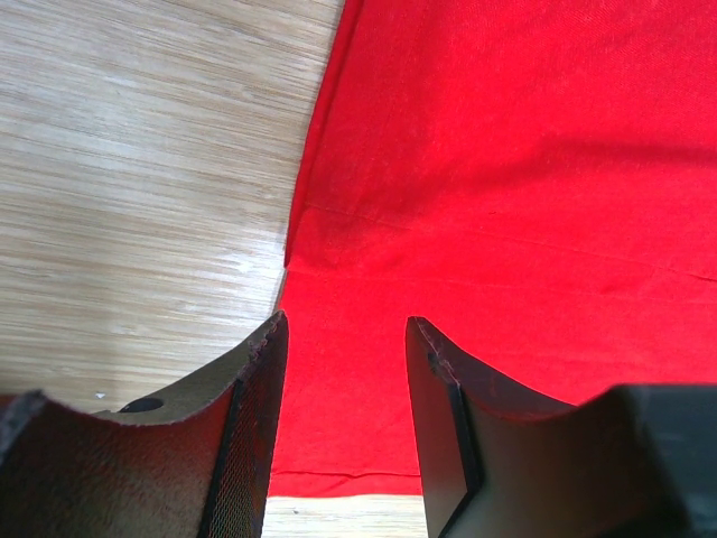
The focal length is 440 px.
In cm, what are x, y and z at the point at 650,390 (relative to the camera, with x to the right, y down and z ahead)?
(2.4, 1.0, 3.6)

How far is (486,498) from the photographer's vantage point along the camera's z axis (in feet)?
0.22

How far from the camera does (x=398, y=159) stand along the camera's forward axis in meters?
0.17

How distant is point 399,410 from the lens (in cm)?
24.0

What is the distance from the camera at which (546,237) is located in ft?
0.65

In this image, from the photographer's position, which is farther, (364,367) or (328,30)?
(364,367)

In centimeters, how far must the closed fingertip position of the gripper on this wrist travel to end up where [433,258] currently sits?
6.3

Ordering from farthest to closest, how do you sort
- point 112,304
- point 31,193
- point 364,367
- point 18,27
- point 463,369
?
point 364,367 → point 112,304 → point 31,193 → point 18,27 → point 463,369

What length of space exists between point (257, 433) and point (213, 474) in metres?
0.03

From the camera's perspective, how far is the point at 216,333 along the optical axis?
19.7 centimetres

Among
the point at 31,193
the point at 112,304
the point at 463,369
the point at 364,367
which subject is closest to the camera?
the point at 463,369

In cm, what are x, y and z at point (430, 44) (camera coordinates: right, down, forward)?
(2.5, -7.9, 15.1)

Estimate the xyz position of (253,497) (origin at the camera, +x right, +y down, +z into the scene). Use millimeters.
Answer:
(-24, 51, 98)

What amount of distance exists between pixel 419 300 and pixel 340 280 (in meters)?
0.04

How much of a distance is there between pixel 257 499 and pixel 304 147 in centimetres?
11.6

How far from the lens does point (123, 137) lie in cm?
15.1

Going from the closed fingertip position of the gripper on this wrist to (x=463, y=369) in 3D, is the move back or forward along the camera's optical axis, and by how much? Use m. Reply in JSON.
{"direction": "back", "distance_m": 0.053}

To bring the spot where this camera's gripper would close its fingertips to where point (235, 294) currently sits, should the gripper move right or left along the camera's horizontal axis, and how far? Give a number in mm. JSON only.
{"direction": "left", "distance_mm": 50}

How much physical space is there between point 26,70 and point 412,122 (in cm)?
12.8

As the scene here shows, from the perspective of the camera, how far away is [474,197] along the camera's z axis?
0.18 m

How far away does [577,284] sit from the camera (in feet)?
0.71

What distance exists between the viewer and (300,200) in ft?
0.57

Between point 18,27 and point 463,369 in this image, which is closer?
point 463,369

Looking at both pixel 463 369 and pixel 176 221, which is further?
pixel 176 221

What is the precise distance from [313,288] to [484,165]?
0.09 m

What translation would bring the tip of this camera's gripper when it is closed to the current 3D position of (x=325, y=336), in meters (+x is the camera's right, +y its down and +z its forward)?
(-0.013, 0.013, 0.058)

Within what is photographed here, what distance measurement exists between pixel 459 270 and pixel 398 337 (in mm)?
45
